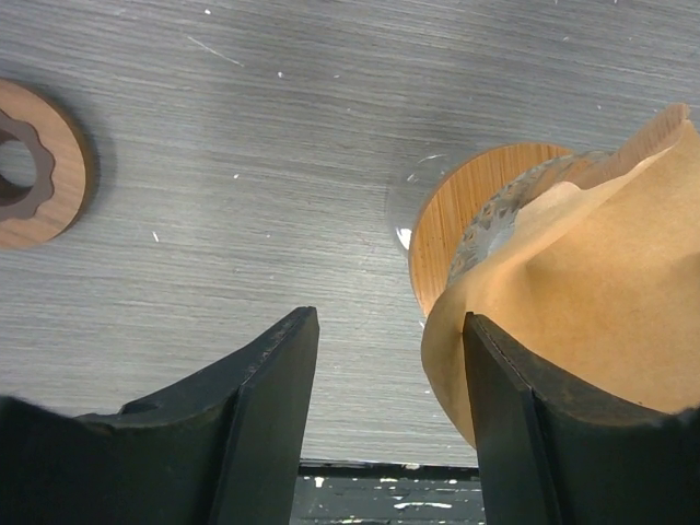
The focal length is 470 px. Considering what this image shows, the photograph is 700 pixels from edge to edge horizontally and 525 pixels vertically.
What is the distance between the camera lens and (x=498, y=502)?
0.095 meters

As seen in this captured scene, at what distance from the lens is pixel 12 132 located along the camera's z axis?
0.961 feet

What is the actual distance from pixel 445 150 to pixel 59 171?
0.244 meters

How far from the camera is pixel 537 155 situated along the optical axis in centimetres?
18.8

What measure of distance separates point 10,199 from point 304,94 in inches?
7.57

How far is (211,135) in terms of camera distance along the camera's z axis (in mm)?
322

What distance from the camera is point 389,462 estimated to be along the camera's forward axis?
1.278 feet

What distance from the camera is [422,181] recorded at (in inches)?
13.13

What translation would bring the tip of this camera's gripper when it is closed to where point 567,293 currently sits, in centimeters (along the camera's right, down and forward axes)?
(6.2, -0.8, 0.5)

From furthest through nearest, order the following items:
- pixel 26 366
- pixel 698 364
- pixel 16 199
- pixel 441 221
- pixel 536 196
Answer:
pixel 26 366 > pixel 16 199 > pixel 441 221 > pixel 698 364 > pixel 536 196

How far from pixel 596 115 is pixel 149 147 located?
31.1 centimetres

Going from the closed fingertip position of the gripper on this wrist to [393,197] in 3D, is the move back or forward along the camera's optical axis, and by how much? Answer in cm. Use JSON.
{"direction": "forward", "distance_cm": 18.7}

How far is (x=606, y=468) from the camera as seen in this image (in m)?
0.049

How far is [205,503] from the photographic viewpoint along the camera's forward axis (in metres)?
0.066

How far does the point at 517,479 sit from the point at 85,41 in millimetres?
344

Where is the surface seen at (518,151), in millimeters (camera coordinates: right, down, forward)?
(69, -45, 188)

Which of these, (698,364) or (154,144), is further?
(154,144)

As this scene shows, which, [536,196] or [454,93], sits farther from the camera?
[454,93]

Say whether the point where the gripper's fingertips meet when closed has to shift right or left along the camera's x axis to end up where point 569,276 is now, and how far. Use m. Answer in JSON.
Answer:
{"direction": "right", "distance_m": 0.061}

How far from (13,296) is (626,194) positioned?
1.243 ft

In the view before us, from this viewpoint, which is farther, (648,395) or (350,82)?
(350,82)

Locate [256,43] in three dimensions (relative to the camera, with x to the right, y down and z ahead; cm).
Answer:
(-5.9, -14.0, 30.9)

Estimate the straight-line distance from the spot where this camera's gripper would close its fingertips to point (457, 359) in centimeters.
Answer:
2.5

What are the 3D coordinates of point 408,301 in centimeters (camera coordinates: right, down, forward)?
(4.5, 2.9, 35.6)

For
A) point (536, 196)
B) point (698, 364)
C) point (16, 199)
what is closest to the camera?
point (536, 196)

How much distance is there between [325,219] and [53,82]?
7.41 inches

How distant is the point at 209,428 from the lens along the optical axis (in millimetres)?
65
